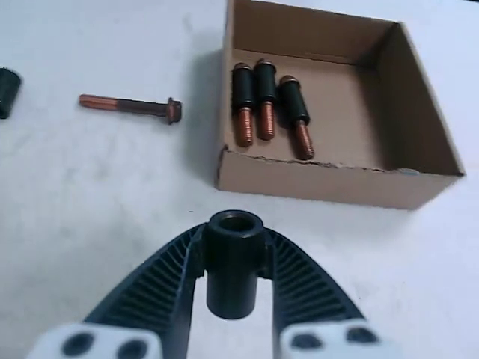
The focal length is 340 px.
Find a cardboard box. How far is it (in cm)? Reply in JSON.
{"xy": [329, 179], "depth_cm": 21.2}
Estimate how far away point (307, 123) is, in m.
0.26
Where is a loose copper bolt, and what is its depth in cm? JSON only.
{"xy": [130, 105], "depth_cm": 24.6}
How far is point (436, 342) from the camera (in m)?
0.20
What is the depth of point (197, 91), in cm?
27.6
